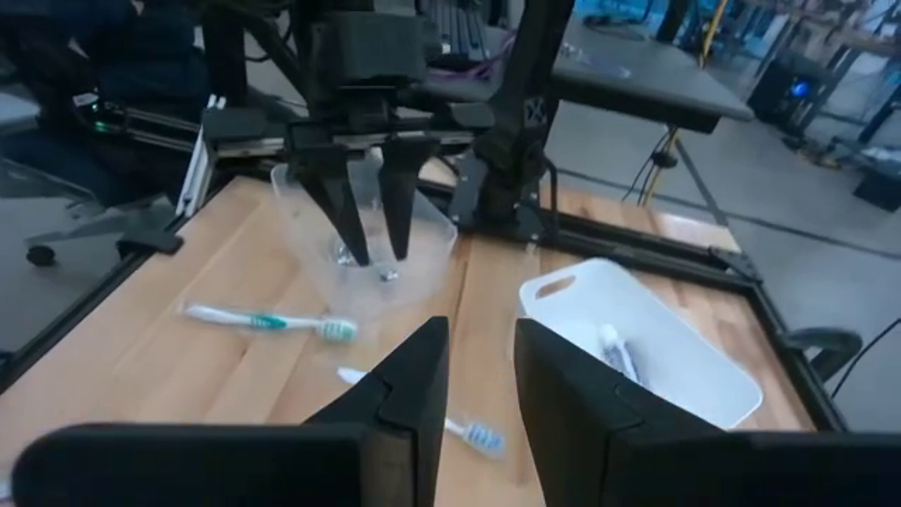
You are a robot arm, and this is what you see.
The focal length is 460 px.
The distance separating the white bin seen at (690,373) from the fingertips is 0.403 m.
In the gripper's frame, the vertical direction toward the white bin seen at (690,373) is down.
